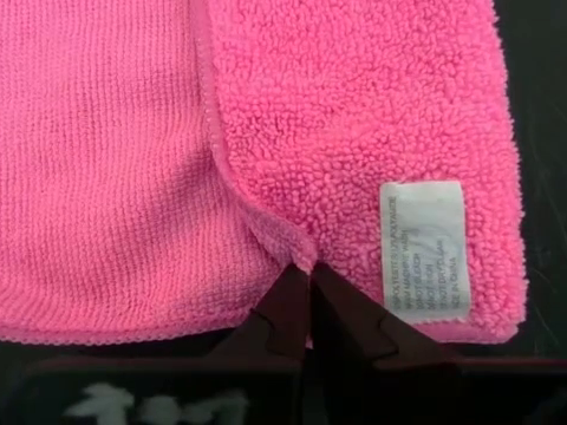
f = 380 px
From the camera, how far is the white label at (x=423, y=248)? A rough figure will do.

11 centimetres

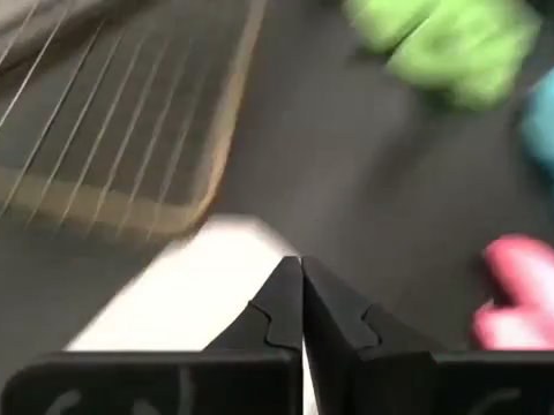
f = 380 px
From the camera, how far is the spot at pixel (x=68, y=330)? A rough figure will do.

28 centimetres

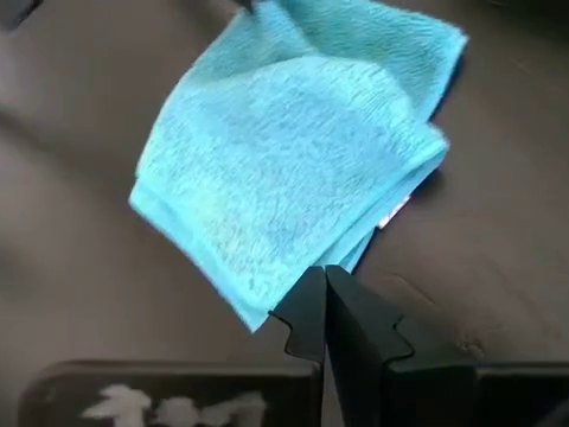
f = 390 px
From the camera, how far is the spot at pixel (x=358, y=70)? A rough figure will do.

20 centimetres

